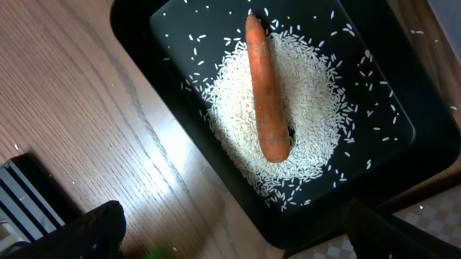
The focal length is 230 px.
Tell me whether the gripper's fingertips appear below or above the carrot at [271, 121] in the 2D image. Below
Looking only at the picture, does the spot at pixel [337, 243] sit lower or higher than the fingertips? Lower
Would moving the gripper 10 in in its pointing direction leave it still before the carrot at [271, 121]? No
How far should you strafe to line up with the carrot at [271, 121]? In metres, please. Right: 0.035 m
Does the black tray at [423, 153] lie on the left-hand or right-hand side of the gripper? Right
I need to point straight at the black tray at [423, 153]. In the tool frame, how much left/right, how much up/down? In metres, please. Right: 0.179 m, then down: 0.043 m
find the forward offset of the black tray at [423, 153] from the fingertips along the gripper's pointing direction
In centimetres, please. 11.4 cm
